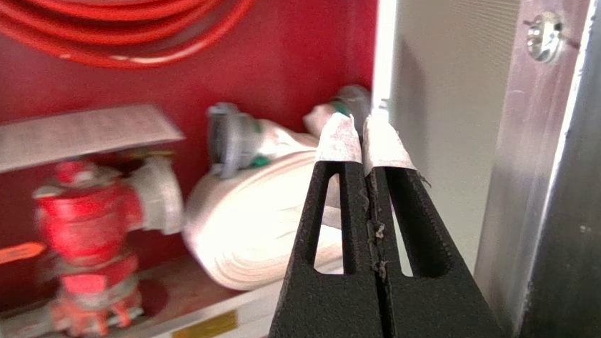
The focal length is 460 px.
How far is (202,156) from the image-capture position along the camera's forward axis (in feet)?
2.411

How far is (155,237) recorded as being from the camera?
747 mm

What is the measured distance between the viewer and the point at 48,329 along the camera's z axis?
619 mm

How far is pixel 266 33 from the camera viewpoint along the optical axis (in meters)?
0.699

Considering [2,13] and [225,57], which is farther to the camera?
[225,57]

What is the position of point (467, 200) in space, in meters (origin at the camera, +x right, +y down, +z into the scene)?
(0.217, 0.040, 0.596)

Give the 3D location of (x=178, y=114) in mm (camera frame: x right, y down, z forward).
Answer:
(-179, -81, 685)

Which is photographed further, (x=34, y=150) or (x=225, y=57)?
(x=225, y=57)

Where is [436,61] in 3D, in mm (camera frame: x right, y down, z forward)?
(173, -137, 579)

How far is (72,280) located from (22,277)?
106 millimetres

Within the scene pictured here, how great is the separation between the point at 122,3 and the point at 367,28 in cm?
38.7

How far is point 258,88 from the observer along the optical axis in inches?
28.77

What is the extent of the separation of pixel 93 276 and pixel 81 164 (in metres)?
0.144

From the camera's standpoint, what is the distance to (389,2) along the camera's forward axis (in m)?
0.619

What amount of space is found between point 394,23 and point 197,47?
26.8 centimetres

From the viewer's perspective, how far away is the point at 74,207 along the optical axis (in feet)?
1.806

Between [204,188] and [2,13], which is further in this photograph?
[204,188]

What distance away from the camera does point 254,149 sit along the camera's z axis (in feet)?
2.165

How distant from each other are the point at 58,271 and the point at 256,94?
36.7cm

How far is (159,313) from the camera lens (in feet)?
2.153

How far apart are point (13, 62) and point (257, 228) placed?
14.82 inches
